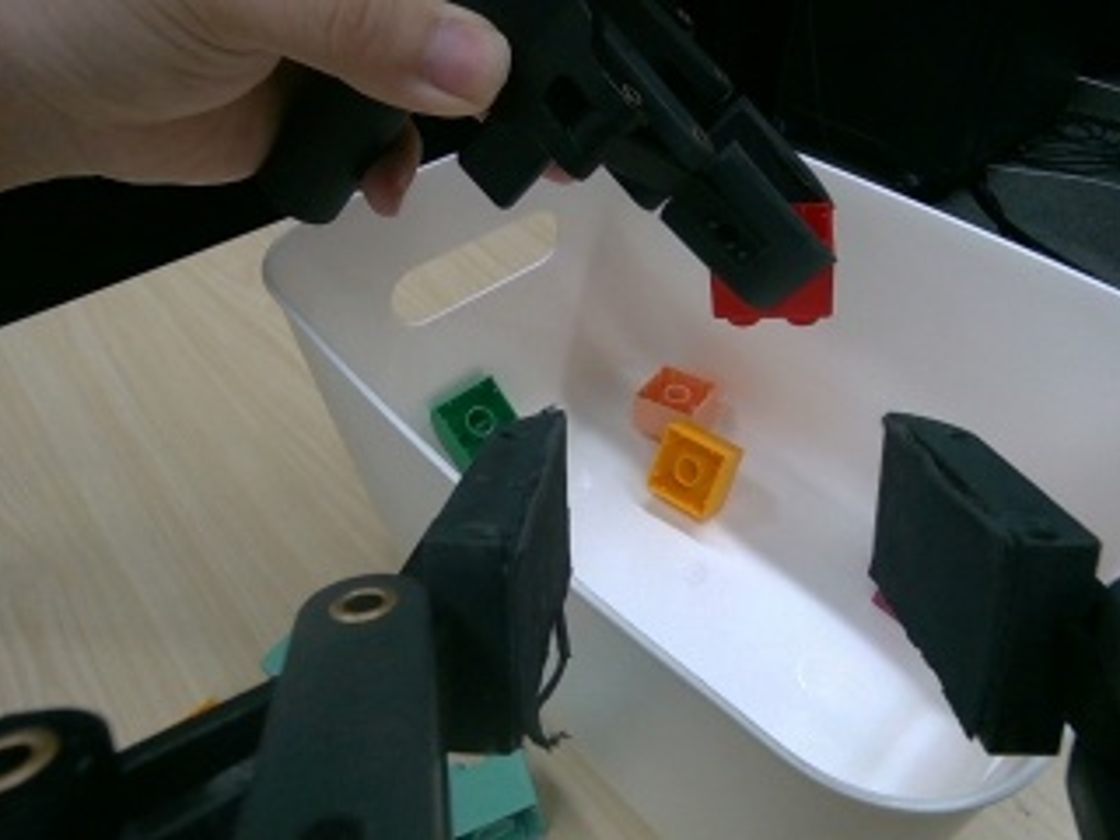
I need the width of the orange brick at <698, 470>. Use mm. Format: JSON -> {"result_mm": 38}
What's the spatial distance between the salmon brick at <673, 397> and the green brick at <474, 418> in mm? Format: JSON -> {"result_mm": 94}
